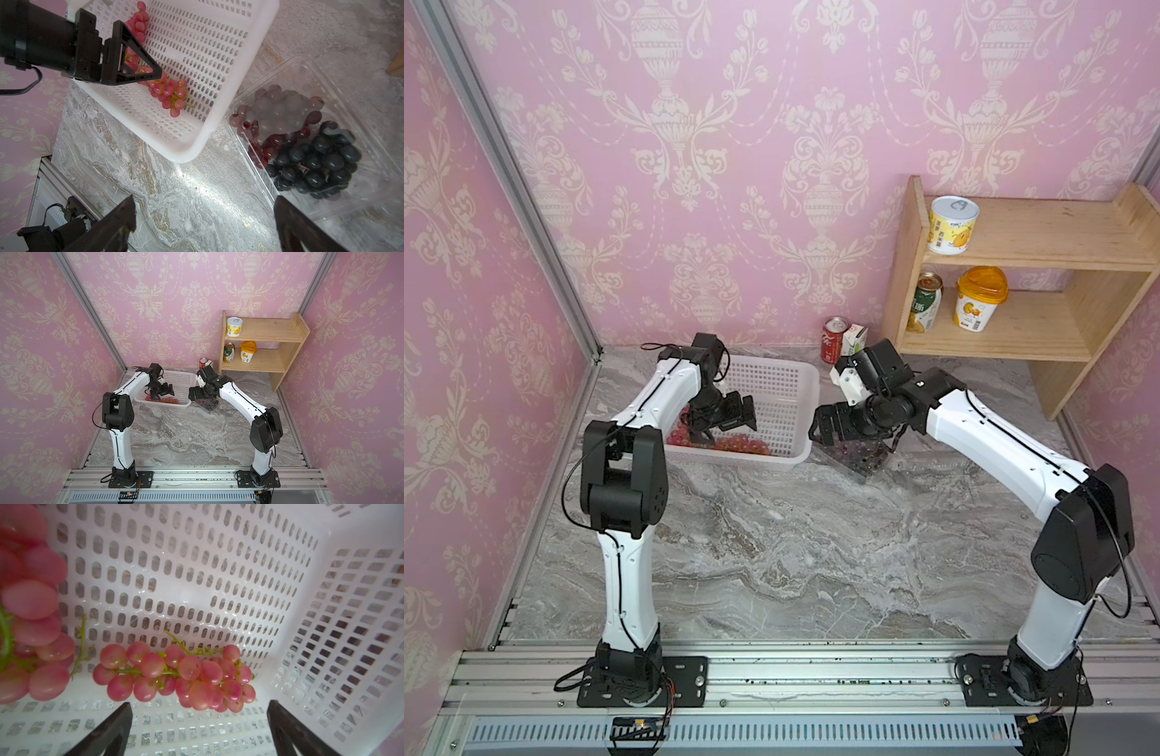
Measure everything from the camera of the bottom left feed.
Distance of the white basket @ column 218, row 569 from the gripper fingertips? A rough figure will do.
0.11 metres
